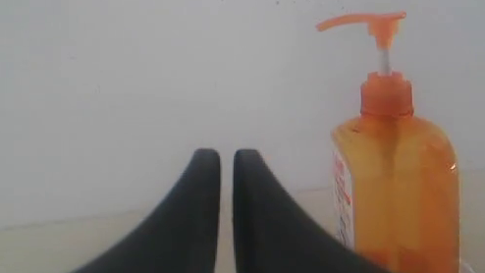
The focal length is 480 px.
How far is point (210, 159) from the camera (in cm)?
11.0
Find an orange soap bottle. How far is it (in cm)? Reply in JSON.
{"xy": [401, 183], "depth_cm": 33.4}
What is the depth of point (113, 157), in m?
0.64
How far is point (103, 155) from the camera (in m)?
0.63
